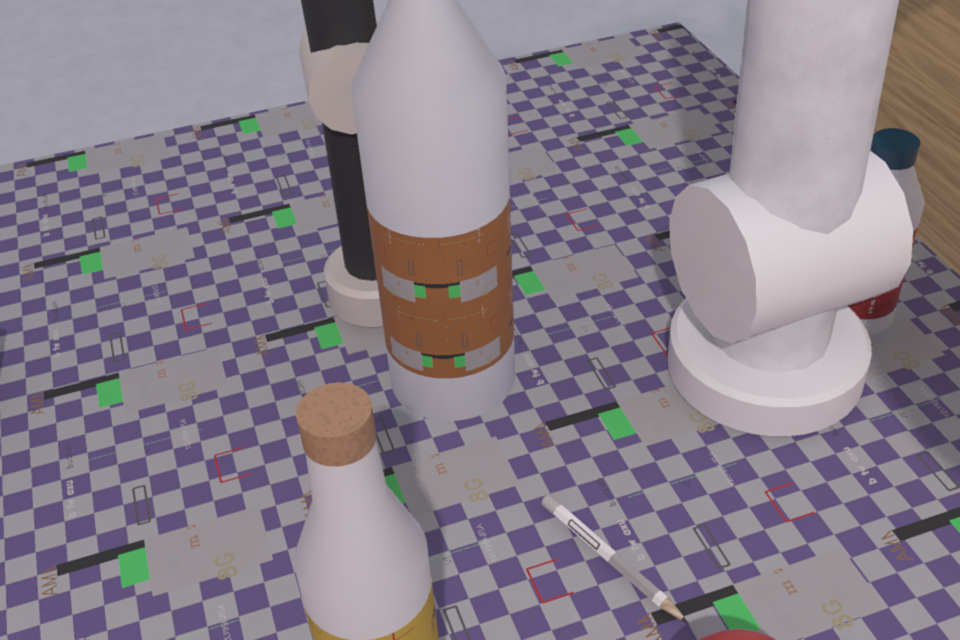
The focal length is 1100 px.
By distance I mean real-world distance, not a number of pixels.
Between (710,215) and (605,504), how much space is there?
18.9 cm

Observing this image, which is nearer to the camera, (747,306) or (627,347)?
(747,306)

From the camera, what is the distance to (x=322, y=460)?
43.3 cm

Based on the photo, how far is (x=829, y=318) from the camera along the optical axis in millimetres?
701

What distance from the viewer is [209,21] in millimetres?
3203

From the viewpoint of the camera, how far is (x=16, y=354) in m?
0.814

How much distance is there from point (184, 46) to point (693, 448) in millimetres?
2703

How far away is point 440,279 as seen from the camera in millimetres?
663

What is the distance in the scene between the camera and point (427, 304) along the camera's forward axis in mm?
677

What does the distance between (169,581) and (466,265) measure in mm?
259

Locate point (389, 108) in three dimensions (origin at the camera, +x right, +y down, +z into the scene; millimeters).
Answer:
(-49, -114, 594)

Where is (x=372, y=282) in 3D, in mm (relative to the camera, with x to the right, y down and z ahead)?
(-79, -27, 804)

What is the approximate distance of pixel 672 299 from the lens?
829 mm

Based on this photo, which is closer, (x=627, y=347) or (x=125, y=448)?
(x=125, y=448)

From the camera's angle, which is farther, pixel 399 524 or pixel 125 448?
pixel 125 448

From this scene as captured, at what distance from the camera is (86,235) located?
36.33 inches

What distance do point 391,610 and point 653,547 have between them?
0.751ft
